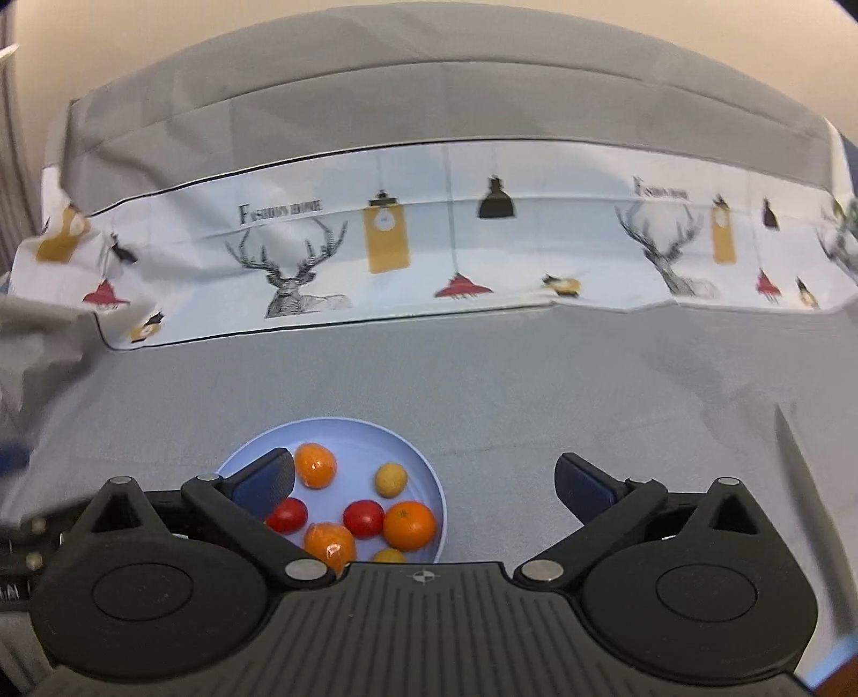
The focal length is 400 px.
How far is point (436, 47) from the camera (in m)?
0.456
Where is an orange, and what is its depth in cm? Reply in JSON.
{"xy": [409, 524], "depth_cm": 26.7}
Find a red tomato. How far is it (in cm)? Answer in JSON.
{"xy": [364, 516], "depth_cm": 28.0}
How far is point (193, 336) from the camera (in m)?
0.501
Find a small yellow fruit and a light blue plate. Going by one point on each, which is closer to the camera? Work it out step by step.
Small yellow fruit: pixel (391, 477), depth ≈ 31.1 cm
Light blue plate: pixel (362, 446), depth ≈ 35.0 cm
Comparison: 31.1 < 35.0
Closer: small yellow fruit
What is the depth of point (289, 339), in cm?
49.0
